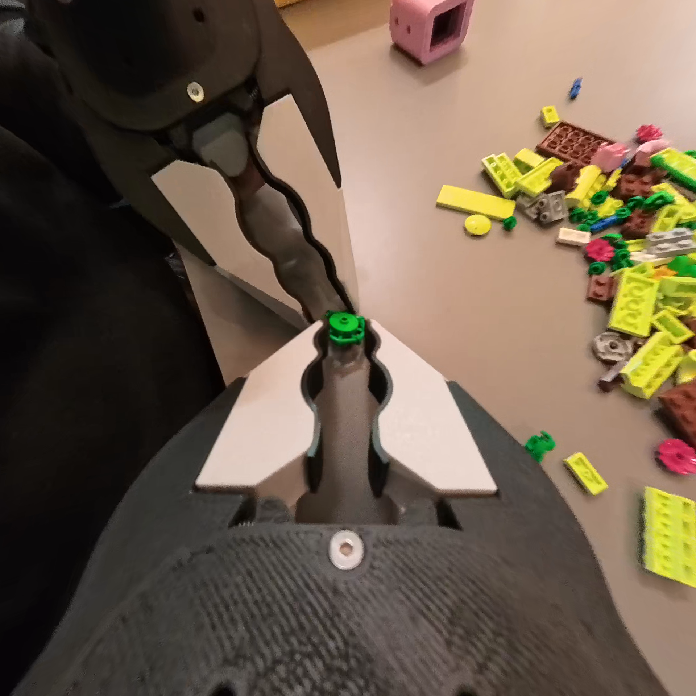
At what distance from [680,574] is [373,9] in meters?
0.464

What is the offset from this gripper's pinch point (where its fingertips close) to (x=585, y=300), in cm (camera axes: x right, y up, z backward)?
(13.5, 1.3, -1.4)

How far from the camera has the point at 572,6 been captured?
26.1 cm

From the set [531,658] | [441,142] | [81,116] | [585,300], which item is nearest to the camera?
[531,658]

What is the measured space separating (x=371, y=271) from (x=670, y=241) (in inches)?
6.41

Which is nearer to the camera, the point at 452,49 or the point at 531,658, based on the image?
the point at 531,658

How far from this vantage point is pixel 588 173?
18.4 cm

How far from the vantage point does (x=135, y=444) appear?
0.490 feet

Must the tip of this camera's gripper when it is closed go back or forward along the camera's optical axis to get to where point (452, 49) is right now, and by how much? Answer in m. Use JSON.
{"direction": "forward", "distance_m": 0.099}

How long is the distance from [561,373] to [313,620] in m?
0.164

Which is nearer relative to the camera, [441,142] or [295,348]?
[295,348]

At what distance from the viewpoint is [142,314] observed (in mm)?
177

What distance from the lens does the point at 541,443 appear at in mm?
130

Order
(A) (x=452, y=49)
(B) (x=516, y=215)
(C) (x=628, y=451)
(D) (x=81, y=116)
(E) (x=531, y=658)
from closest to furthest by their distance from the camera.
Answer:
(E) (x=531, y=658) < (D) (x=81, y=116) < (C) (x=628, y=451) < (B) (x=516, y=215) < (A) (x=452, y=49)

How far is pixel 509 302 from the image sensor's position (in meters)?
0.170

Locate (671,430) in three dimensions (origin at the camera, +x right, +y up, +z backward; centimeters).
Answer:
(15.5, -4.0, -14.0)

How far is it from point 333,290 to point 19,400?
0.156 meters

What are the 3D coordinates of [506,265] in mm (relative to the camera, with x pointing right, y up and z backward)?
(97, 50, -178)

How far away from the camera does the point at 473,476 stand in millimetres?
66

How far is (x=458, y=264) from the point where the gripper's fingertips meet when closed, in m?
0.084

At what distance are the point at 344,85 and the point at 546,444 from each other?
1.006ft

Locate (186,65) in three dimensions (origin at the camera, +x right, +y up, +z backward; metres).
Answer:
(-0.060, 0.105, -0.108)

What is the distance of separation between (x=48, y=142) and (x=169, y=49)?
5.96 inches

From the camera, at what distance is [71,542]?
0.406ft

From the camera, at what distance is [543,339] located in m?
0.161

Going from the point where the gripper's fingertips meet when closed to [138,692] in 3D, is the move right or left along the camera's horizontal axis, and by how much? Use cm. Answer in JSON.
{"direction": "left", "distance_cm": 2.6}
